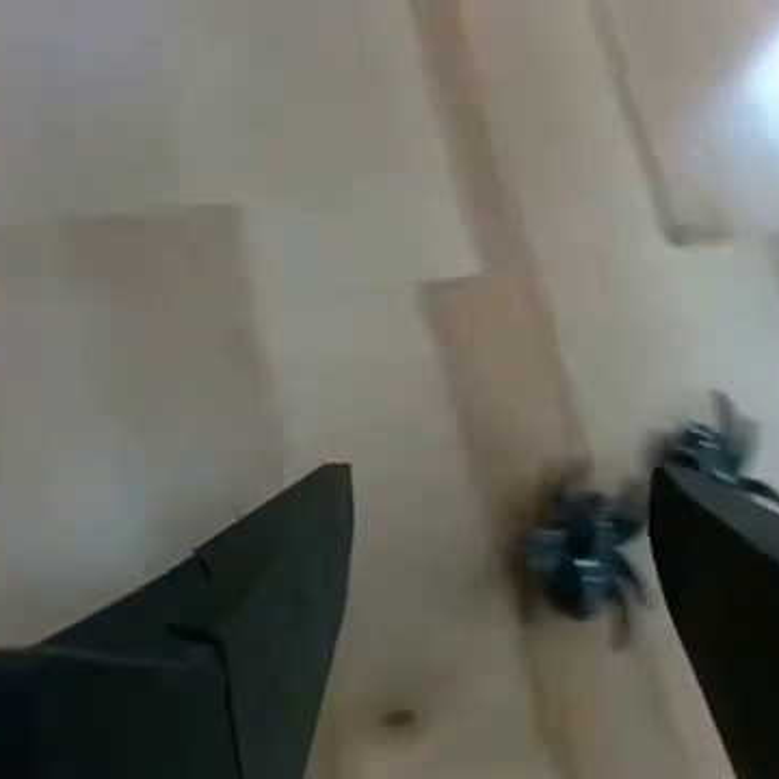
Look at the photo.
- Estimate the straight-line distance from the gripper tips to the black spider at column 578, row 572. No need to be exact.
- Approx. 3 cm.
